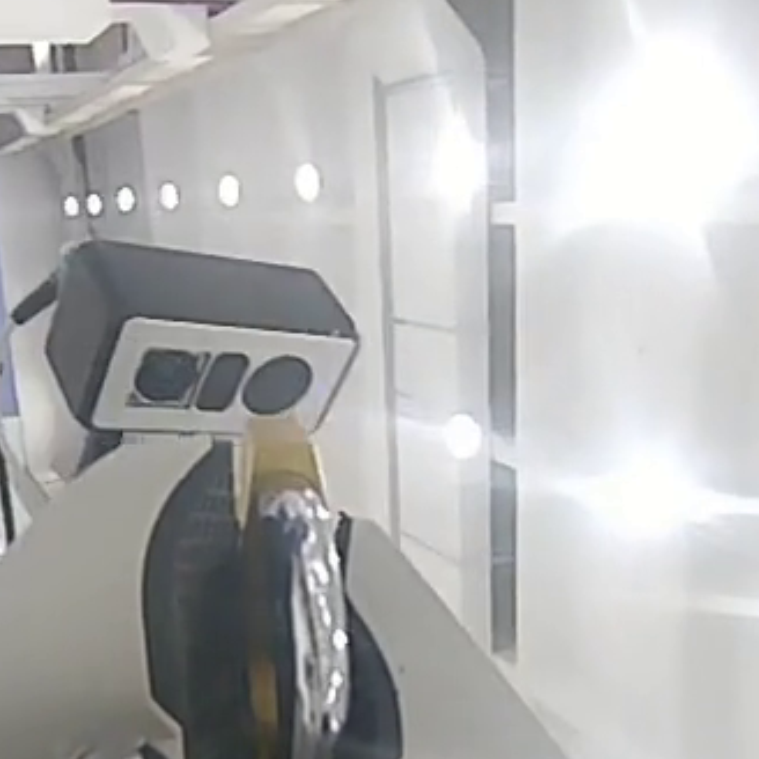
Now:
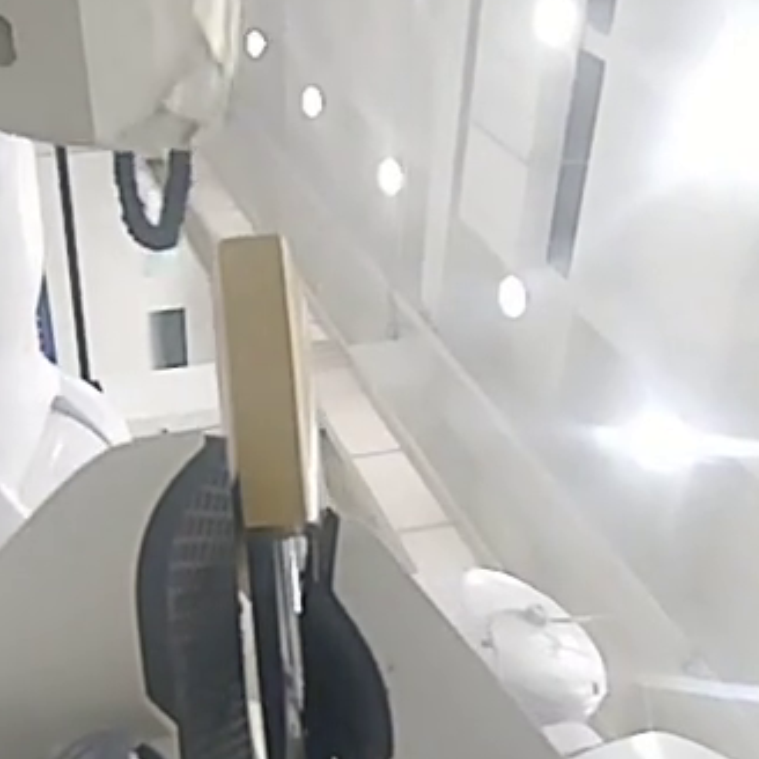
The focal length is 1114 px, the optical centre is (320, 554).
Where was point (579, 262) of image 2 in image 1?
[523, 649]
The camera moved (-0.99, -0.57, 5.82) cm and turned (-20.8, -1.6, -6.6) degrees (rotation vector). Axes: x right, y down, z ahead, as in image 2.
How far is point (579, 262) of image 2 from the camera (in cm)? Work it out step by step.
In image 1: (523, 649)
Lens distortion: small
Without the rotation = (523, 649) rotated by (20.8, 1.6, 6.6) degrees = (574, 263)
Disparity in x = 574 − 579 = -5 px, too small to triangulate
Estimated depth ≈ 560.6 cm
